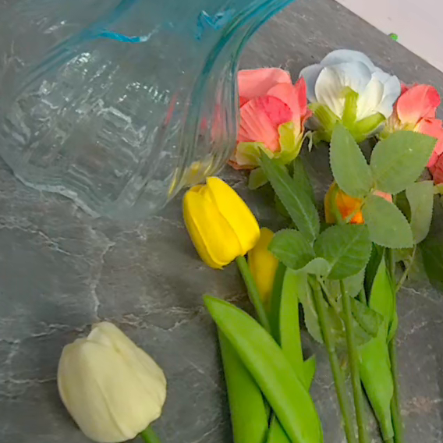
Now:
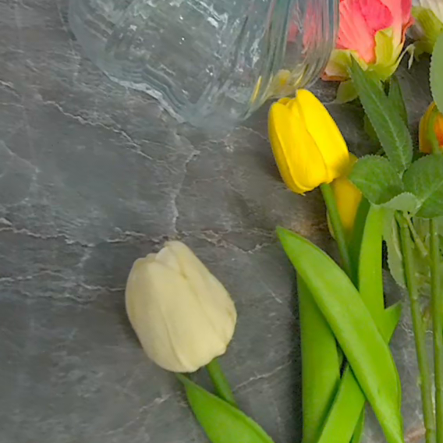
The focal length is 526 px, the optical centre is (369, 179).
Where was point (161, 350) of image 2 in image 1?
[99, 423]
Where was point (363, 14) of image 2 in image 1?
[266, 111]
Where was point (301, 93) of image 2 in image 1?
[211, 180]
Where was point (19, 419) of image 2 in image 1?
out of view
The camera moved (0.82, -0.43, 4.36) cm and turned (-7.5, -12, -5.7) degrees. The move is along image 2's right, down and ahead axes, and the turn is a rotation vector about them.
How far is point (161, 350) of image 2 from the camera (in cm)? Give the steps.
Match in image 1: (99, 423)
Lens distortion: small, but non-square pixels can throw off triangulation
Depth by eye ≈ 18.9 cm
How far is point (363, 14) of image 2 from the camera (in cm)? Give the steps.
Match in image 1: (266, 111)
Lens distortion: small, but non-square pixels can throw off triangulation
Depth by eye ≈ 28.0 cm
